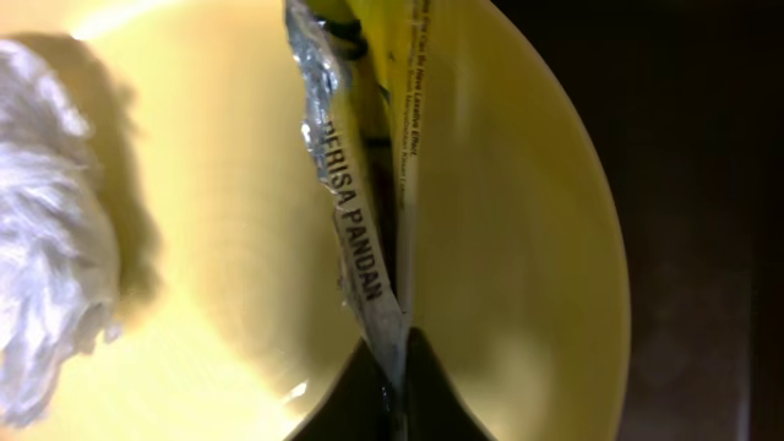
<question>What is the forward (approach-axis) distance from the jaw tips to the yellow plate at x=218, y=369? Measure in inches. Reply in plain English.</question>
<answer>The forward offset of the yellow plate at x=218, y=369 from the gripper's fingertips along the approach axis is 0.4 inches.</answer>
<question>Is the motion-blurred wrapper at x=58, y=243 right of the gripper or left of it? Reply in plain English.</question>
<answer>Aligning the TCP with the motion-blurred wrapper at x=58, y=243 requires a shift to the left.</answer>
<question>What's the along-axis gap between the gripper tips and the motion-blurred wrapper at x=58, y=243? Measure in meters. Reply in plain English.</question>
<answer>The gripper's remaining advance to be level with the motion-blurred wrapper at x=58, y=243 is 0.006 meters.</answer>
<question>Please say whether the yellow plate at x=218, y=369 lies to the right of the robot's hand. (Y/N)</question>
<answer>N.</answer>
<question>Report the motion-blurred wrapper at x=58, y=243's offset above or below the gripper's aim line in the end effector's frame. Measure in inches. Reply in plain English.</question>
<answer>The gripper's vertical error to the motion-blurred wrapper at x=58, y=243, expressed in its own frame, is 1.2 inches up.</answer>
